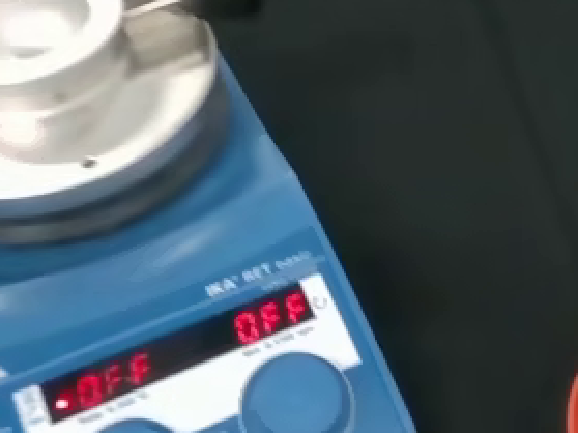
1. distance from camera to the spot at pixel [69, 34]? A rough figure will do. Spell it out.
Fifty-two centimetres.
2. Do you have the circular brushed-metal plate in sight?
Yes.
